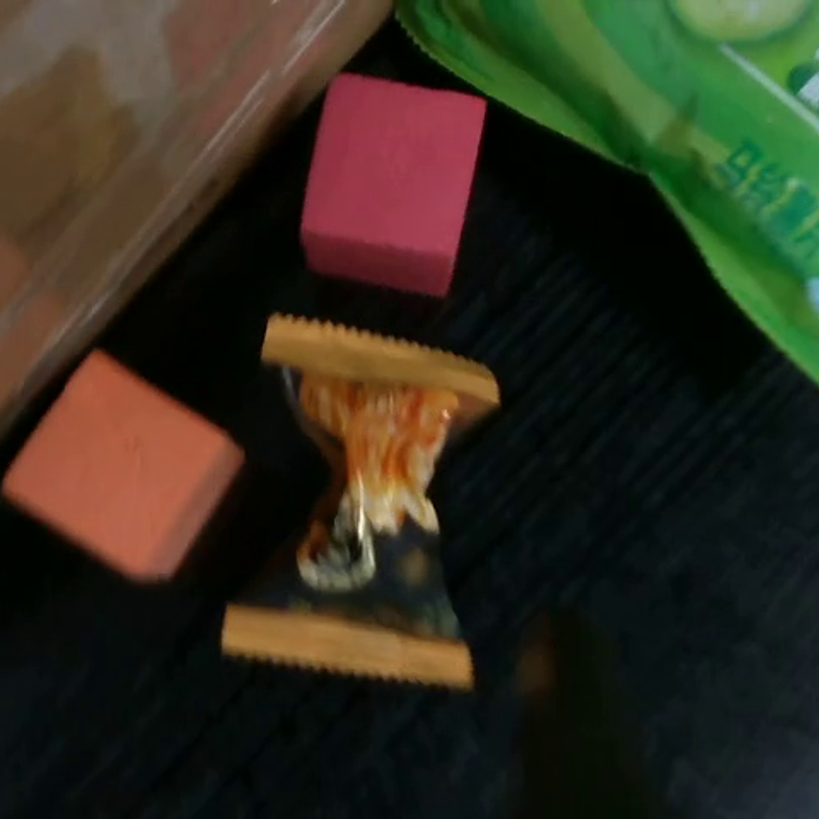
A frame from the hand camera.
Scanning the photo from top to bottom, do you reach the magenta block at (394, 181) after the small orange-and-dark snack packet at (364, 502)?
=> no
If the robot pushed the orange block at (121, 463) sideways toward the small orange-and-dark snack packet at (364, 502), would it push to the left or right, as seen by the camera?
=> right
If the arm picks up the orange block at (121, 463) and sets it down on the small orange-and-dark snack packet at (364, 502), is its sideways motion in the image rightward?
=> yes
